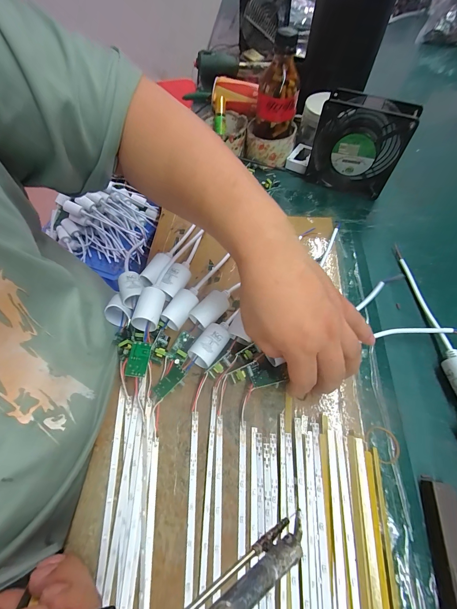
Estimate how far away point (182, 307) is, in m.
0.299
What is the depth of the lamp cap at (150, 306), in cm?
29.1
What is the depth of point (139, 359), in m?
0.275
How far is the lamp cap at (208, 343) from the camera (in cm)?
29.0
